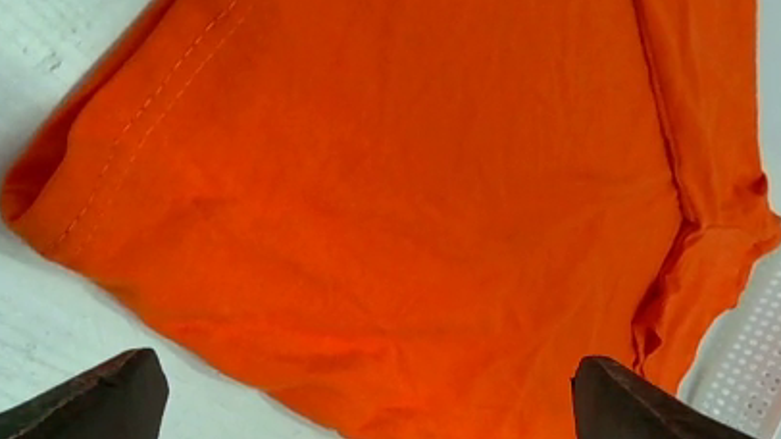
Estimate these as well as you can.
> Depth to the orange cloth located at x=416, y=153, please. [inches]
The estimated depth of the orange cloth from the camera is 10.2 inches.
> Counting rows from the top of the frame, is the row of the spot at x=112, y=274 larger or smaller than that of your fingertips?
The row number is smaller for the spot at x=112, y=274.
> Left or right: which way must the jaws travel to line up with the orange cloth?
With the gripper as reference, the orange cloth sits to the right.
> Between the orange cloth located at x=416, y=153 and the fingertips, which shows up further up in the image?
In the image, the orange cloth located at x=416, y=153 appears further up.
